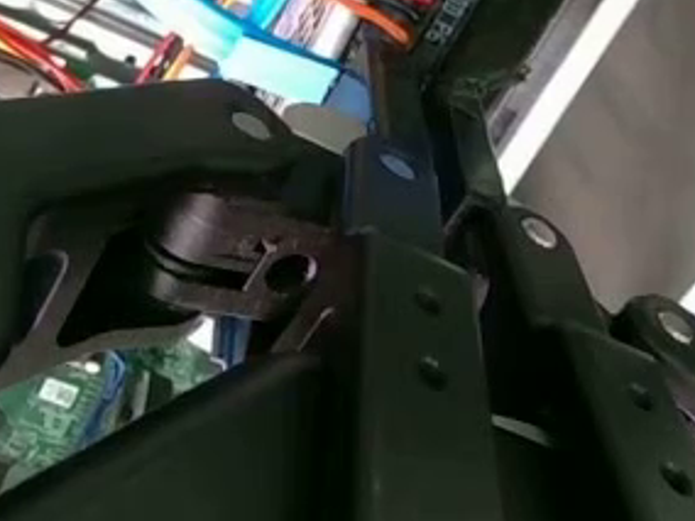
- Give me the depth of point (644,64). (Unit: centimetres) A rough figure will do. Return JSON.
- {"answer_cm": 27}
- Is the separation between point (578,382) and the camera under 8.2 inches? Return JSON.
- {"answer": true}
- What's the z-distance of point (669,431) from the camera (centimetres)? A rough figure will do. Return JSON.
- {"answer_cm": 9}
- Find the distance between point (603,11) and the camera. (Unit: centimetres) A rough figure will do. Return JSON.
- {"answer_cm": 16}
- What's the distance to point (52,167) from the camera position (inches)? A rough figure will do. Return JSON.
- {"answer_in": 3}
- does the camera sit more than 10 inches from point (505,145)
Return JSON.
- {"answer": false}
